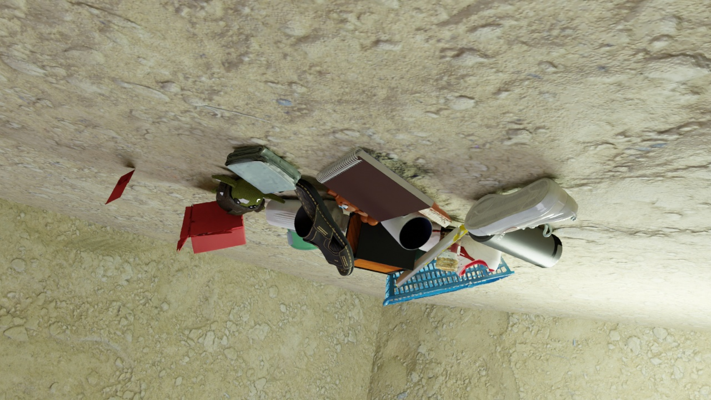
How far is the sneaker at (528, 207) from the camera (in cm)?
93.1
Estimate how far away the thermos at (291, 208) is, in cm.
128.8
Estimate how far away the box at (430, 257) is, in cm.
122.7
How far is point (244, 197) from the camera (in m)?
1.186
